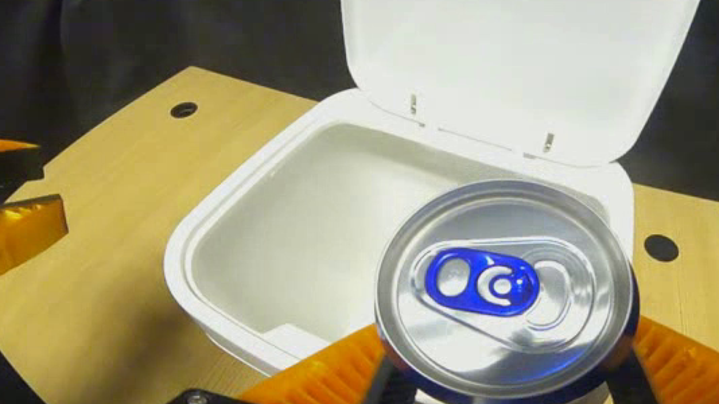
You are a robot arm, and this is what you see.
Prompt: Depth of pixel (497, 220) from the viewer?
Response: Approximately 11.0 cm.

Prompt: In this photo, does pixel (684, 138) lie less than 90 cm from the point the shot was taken from? Yes or no?
Response: Yes

Prompt: How far is pixel (436, 218) from me, looking through this camera?
Response: Looks like 11.6 cm.

Prompt: What's the range from the camera to pixel (474, 311)?
Response: 10.4 cm.

